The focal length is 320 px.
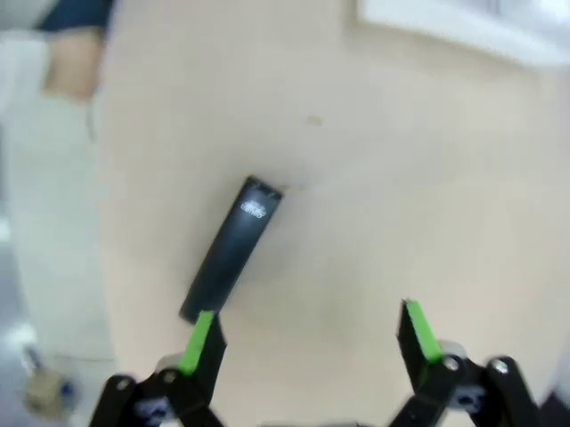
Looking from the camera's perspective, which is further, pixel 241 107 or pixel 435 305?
pixel 435 305

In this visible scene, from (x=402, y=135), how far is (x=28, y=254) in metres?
1.599

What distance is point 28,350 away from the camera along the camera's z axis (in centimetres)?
126.0

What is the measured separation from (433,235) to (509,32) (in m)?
0.230

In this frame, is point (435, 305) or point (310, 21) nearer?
point (310, 21)

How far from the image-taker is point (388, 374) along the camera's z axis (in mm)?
302

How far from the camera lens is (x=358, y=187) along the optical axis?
26.3cm

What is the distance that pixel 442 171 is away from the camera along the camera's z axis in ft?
0.859

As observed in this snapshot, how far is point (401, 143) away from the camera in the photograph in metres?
0.257

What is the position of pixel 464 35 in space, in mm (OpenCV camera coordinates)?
(167, -171, 234)

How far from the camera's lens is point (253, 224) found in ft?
0.738

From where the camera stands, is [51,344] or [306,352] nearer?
[306,352]

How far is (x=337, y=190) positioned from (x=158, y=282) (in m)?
0.179

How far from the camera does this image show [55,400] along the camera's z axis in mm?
1110

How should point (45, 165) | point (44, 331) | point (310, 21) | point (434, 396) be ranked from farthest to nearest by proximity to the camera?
1. point (44, 331)
2. point (45, 165)
3. point (310, 21)
4. point (434, 396)

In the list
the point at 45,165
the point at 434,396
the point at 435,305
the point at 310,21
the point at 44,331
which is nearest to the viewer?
the point at 434,396

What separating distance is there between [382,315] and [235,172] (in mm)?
187

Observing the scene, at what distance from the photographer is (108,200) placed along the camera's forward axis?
0.857 ft

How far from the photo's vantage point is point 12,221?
3.702ft

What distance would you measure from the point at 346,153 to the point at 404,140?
0.053 meters

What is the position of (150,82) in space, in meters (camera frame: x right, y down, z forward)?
(-0.116, -0.116, 0.243)

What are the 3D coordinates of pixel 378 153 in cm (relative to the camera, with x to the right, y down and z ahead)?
(7.8, -5.4, 25.8)

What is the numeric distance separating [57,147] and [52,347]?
3.293 ft
